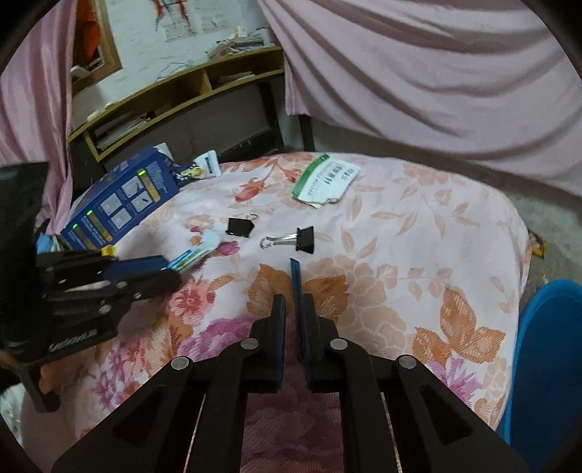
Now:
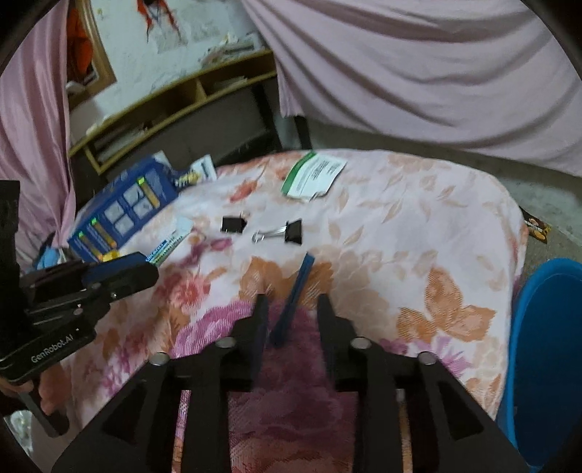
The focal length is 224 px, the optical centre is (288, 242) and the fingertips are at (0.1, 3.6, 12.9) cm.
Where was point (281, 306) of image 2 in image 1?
[294, 322]
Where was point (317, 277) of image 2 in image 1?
[331, 291]
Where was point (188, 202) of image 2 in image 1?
[191, 199]
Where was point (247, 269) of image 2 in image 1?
[256, 277]
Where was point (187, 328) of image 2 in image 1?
[190, 340]
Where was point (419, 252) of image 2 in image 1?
[434, 270]
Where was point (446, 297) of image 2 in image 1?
[461, 317]
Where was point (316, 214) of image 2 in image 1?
[328, 222]
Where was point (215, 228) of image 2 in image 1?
[220, 230]
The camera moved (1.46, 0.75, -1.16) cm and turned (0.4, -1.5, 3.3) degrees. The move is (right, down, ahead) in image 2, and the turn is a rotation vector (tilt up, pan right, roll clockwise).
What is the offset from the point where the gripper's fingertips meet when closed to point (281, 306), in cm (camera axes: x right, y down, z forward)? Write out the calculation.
Same point in image 1: (294, 322)
Lens distortion: too large to triangulate
Depth: about 14.4 cm
Right of the camera = (x - centre x) * depth / focal length = (281 - 288) * 14.4 / 224 = -0.5 cm
Down from the camera = (y - centre y) * depth / focal length = (306 - 242) * 14.4 / 224 = 4.1 cm
From the fingertips = (right, down, depth) - fingertips = (-0.5, 4.1, 14.4) - (0.1, 3.6, 12.9) = (-0.6, 0.5, 1.5) cm
Between the fingers? maybe
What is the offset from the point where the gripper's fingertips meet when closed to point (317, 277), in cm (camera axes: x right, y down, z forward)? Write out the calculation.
Same point in image 1: (331, 291)
Lens distortion: small
Corrected for the turn = (331, 291) rotated by (-0.4, 1.5, -3.3) degrees = (340, 290)
Disparity in x = 340 - 317 = 23 px
Pixels from centre = 340 - 288 = 52 px
Depth = (focal length * move right - pixels from centre * move ahead) / disparity = (224 * 1.46 - 52 * (-1.16)) / 23 = (327.04 - (-60.32)) / 23 = 387.36 / 23 = 16.8 cm
Right of the camera = (x - centre x) * depth / focal length = (317 - 288) * 16.8 / 224 = 2.2 cm
Down from the camera = (y - centre y) * depth / focal length = (277 - 242) * 16.8 / 224 = 2.6 cm
From the fingertips = (right, down, depth) - fingertips = (2.2, 2.6, 16.8) - (0.1, 3.6, 12.9) = (2.1, -1.0, 3.9) cm
Between the fingers? no
